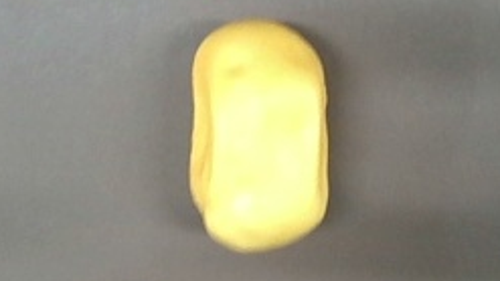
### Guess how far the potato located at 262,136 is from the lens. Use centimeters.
28.1

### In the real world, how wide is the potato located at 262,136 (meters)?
0.051

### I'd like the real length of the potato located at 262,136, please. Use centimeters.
8.7

